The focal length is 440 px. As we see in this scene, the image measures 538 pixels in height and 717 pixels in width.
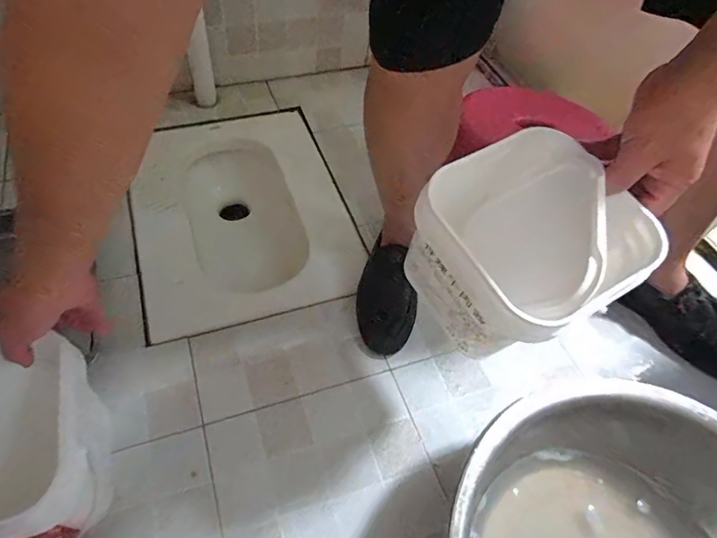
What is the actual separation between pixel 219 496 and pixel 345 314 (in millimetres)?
332

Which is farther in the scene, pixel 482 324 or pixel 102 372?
pixel 102 372

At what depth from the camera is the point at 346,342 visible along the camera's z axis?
727 mm

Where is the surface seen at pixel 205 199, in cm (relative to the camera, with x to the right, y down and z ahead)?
(-36.1, -16.1, 99.0)

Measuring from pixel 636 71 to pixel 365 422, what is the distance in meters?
0.583

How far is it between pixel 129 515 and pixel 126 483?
0.128 feet

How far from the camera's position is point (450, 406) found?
69.4 centimetres

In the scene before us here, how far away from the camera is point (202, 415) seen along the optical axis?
0.625 meters

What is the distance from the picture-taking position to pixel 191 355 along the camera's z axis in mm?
681

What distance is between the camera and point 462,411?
692mm

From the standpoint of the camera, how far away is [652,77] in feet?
1.336

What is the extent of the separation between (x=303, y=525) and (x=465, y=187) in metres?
0.487

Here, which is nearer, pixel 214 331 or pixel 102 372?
pixel 102 372

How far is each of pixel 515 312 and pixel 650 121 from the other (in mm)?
202

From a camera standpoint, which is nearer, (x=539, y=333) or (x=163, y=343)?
(x=539, y=333)

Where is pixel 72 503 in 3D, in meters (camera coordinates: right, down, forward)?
(-0.291, 0.238, 0.418)

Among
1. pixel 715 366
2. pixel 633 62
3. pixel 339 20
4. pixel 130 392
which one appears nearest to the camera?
pixel 633 62

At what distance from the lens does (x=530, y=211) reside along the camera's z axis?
454mm

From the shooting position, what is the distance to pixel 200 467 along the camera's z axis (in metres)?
0.587

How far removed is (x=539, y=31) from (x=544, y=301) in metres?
0.428

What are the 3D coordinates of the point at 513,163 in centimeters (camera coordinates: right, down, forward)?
(17.6, -12.1, 51.7)

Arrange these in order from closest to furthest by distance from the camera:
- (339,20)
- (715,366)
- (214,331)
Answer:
(214,331) → (715,366) → (339,20)

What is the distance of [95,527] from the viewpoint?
1.657 ft
